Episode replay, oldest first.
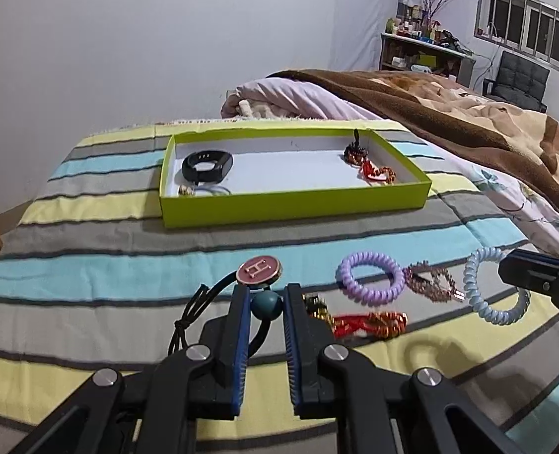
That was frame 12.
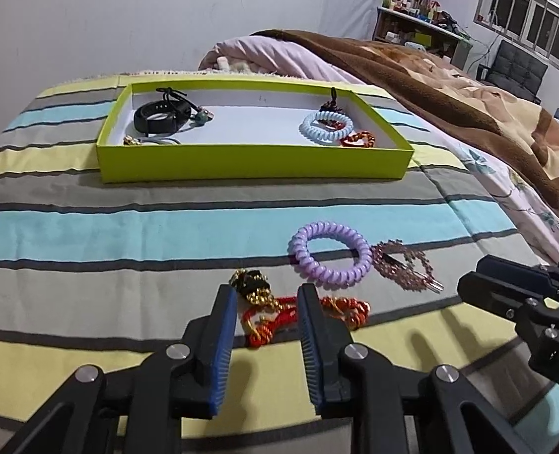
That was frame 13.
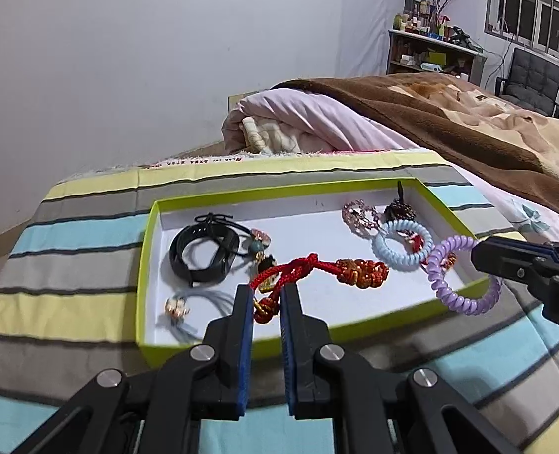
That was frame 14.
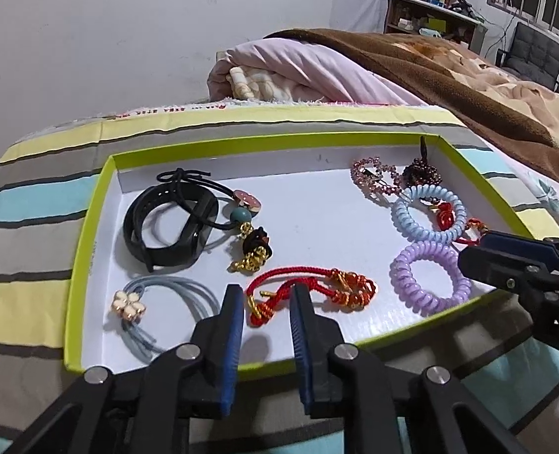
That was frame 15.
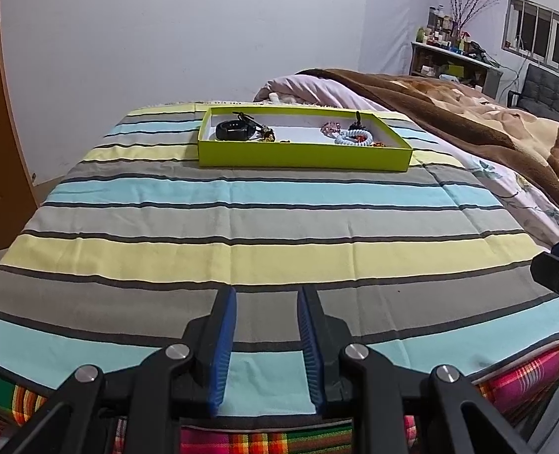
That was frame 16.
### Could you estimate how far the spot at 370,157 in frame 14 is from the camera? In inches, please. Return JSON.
{"result_in": 16.2}

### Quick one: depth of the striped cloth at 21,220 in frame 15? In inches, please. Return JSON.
{"result_in": 6.8}

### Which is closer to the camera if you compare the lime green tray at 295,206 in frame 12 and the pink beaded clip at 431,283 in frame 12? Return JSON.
{"result": "pink beaded clip"}

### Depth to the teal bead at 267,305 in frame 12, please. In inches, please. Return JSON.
{"result_in": 4.5}

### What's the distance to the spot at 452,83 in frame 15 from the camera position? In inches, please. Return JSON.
{"result_in": 20.1}

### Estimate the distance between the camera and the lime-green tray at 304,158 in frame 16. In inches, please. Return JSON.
{"result_in": 14.2}

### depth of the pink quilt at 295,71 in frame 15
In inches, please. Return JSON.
{"result_in": 19.6}

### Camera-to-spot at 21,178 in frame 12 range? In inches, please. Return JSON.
{"result_in": 35.4}

